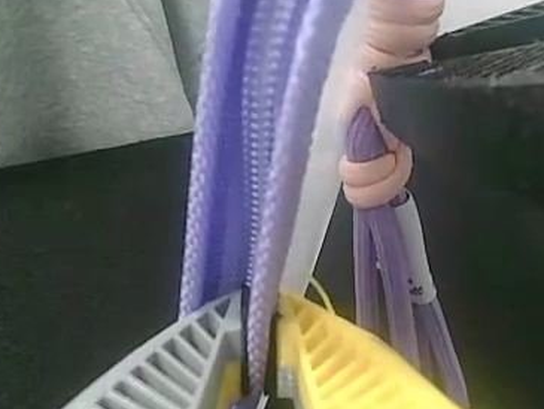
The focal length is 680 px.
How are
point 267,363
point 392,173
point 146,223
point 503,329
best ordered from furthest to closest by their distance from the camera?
point 146,223 > point 503,329 > point 392,173 > point 267,363

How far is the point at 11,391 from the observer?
0.295 meters

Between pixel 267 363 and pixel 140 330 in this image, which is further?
pixel 140 330

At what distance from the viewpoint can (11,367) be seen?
306 millimetres

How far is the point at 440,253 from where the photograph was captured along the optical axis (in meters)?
0.346

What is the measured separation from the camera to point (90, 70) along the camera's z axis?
490 millimetres

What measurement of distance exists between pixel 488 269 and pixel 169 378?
260 mm

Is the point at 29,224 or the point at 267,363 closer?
the point at 267,363

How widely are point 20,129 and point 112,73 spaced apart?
74mm

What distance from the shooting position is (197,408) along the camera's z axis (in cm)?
9.8

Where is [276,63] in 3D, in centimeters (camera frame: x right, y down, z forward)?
(0.1, -2.5, 11.8)

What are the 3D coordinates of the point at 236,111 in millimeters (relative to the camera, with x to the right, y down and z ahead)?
(-7, -17, 124)

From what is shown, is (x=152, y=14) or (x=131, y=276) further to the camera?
(x=152, y=14)

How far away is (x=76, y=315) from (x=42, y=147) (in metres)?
0.205

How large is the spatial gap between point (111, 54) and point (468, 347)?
329mm

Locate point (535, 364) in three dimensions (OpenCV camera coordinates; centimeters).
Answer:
(11.0, 6.7, 28.0)

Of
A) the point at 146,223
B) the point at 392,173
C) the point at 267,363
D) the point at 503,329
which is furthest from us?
the point at 146,223

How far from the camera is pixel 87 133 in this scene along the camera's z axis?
1.674ft

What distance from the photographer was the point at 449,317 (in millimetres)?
308

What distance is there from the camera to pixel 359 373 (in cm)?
10.6

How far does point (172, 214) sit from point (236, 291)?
0.269 metres

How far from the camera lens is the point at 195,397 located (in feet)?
0.327

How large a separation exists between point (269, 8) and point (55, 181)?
348mm
